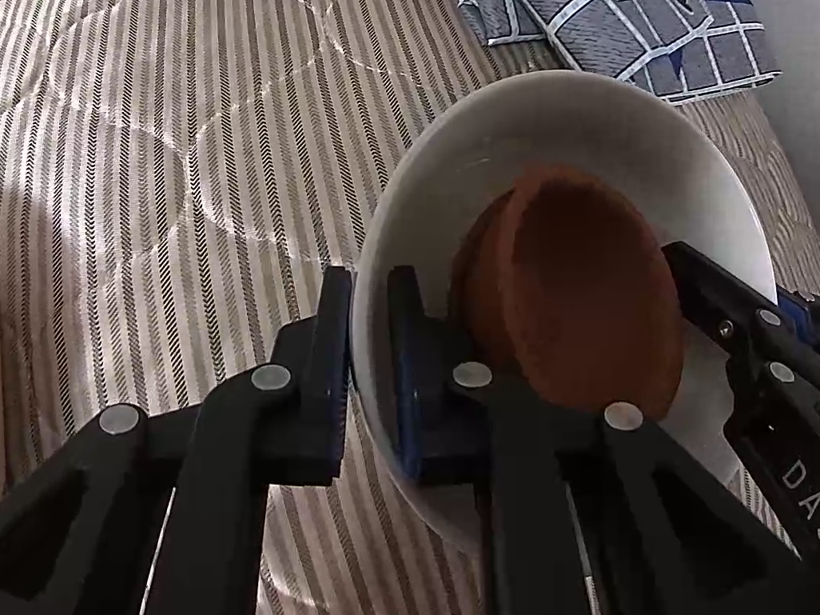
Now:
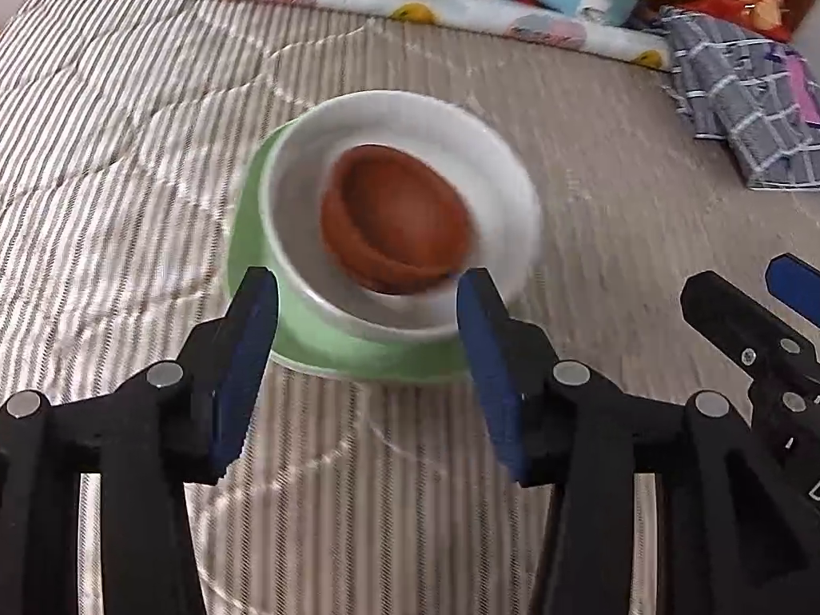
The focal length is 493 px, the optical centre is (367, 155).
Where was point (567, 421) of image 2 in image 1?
on the gripper
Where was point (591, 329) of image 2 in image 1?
hidden
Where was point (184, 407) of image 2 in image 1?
on the gripper
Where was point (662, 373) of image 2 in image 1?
[351, 531]
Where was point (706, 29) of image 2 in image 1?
out of view
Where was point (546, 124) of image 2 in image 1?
[163, 90]
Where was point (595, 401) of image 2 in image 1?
on the gripper
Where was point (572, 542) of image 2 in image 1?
on the gripper
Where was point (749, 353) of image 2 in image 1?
on the gripper
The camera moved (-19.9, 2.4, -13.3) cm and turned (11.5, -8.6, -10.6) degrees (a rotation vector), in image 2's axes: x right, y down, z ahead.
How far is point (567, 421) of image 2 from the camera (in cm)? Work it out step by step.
In image 1: it moves with the camera, so can't triangulate
Depth by eye: about 7.1 cm
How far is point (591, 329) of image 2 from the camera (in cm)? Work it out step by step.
In image 1: hidden, so can't triangulate
Depth by eye: about 26.0 cm
